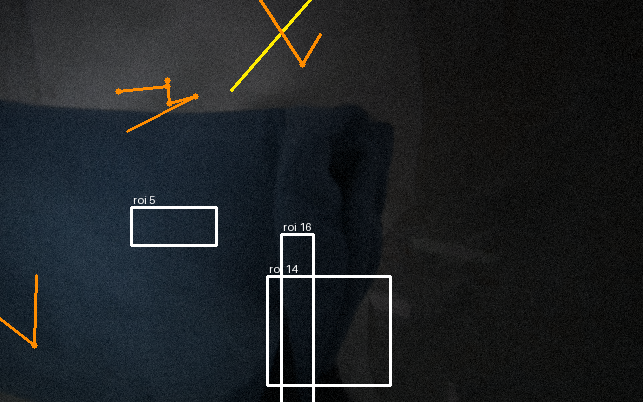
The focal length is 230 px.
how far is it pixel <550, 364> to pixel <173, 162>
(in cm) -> It comes to 22.2 centimeters.
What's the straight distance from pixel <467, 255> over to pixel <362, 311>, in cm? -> Around 7.2 centimeters.
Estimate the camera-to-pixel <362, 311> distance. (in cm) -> I'd say 15.2 centimeters.
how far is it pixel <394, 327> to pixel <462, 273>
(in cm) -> The distance is about 5.4 centimeters.
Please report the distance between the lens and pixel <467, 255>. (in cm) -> Somewhere near 12.8 centimeters.
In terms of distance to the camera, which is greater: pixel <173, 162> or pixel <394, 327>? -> The more distant is pixel <394, 327>.
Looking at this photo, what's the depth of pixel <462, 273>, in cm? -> That's 13.0 centimeters.
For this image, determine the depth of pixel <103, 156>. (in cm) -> Close to 9.2 centimeters.
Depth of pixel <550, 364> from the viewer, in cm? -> About 12.9 centimeters.
